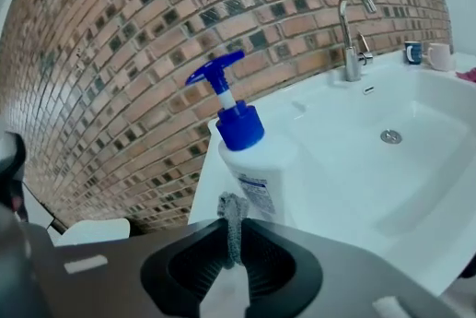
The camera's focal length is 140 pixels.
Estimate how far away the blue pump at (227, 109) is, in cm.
8.4
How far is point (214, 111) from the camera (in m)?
0.45
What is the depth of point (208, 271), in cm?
7.6
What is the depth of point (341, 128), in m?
0.26
